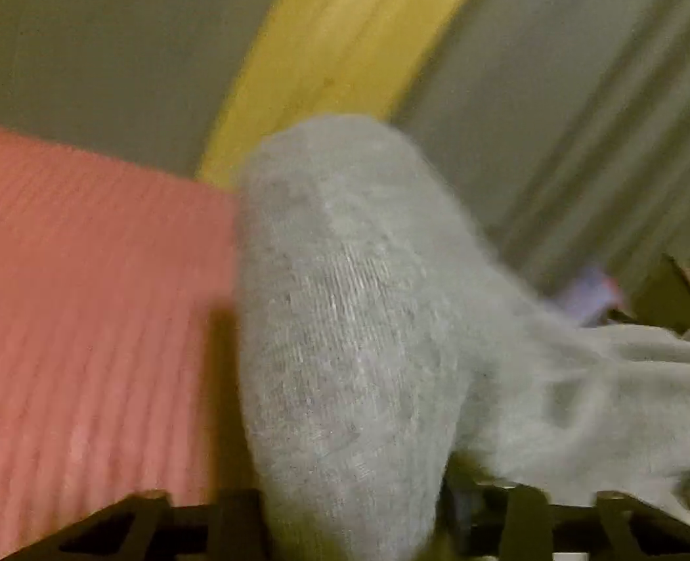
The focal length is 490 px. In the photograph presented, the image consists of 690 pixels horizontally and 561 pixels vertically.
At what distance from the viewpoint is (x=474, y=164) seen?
44.02 inches

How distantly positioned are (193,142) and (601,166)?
39.81 inches

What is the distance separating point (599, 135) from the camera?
3.632ft

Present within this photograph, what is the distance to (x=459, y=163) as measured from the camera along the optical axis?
1112 mm

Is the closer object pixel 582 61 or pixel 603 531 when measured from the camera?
pixel 603 531

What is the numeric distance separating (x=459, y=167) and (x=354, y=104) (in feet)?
1.026

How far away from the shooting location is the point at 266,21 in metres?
0.784

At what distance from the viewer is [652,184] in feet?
4.012

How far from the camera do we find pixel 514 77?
0.972 meters

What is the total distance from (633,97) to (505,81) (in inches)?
15.24

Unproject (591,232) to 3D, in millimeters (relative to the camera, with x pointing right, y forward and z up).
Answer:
(722, 1320, 160)

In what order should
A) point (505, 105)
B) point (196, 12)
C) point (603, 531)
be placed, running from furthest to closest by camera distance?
point (505, 105) → point (196, 12) → point (603, 531)

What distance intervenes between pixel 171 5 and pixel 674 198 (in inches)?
56.25

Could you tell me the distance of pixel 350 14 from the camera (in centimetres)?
82.0

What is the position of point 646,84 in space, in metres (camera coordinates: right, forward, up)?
(0.748, 1.012, 0.532)

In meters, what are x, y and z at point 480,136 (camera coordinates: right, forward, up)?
(0.303, 1.069, 0.336)

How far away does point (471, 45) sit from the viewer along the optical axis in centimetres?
91.1

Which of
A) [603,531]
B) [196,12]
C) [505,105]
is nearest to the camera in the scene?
[603,531]

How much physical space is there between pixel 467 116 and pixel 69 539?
1090 millimetres

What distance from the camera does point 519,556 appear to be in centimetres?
6.8

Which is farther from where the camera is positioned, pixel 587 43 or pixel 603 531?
pixel 587 43

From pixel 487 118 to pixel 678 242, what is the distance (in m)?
0.907

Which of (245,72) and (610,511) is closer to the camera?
(610,511)
